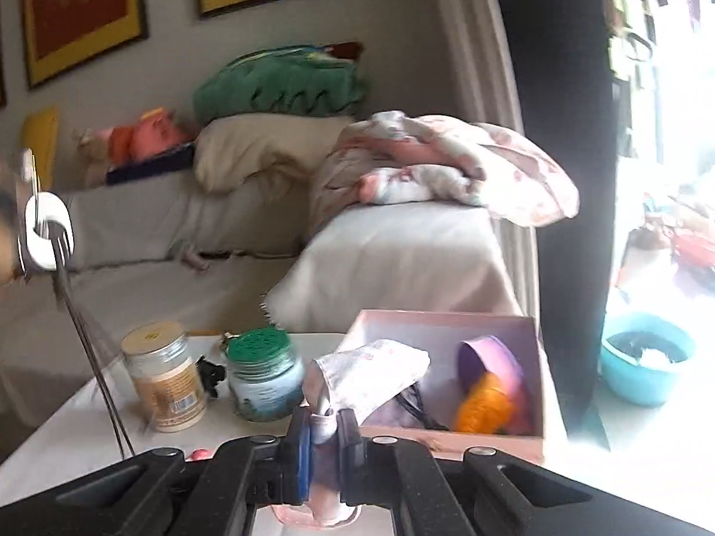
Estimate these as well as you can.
Query: Which one's nearer, the white table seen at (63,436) or the crumpled pink blanket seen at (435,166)? Answer in a sentence.
Result: It looks like the white table is nearer.
Query: Which is farther out, the open pink box or the covered sofa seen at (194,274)? Answer in a sentence.
Result: It's the covered sofa.
Query: Any idea how wide the green-lidded jar seen at (264,378) is? No need to be exact. Answer in a sentence.
Result: I'd put it at 7cm.
Query: Along the viewing direction, how far away is the tan jar seen at (169,381)? No need to be exact. Answer in a sentence.
Result: It's 43cm away.
Query: How far is the green-lidded jar seen at (264,378) from where the picture was taken? No need to be exact. Answer in a sentence.
Result: It's roughly 41cm from the lens.
